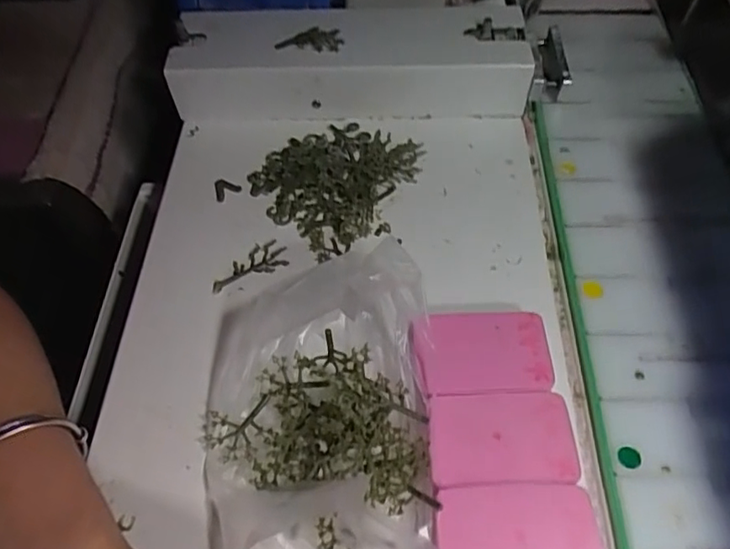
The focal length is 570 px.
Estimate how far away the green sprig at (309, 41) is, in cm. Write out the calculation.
Endpoints: (275, 44), (339, 49)
Real span: about 4.6 cm
Span in the image = sqrt((339 - 275)^2 + (49 - 44)^2) = 64 px
Depth = focal length * real span / span in the image = 570 * 4.6 / 64 = 41.0 cm
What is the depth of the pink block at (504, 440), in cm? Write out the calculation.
Endpoints: (430, 442), (573, 437)
Real span: about 7.1 cm
Span in the image = sqrt((573 - 430)^2 + (442 - 437)^2) = 143 px
Depth = focal length * real span / span in the image = 570 * 7.1 / 143 = 28.3 cm
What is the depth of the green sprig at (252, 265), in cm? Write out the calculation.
Endpoints: (212, 291), (289, 261)
Real span: about 5.2 cm
Span in the image = sqrt((289 - 212)^2 + (291 - 261)^2) = 83 px
Depth = focal length * real span / span in the image = 570 * 5.2 / 83 = 35.7 cm
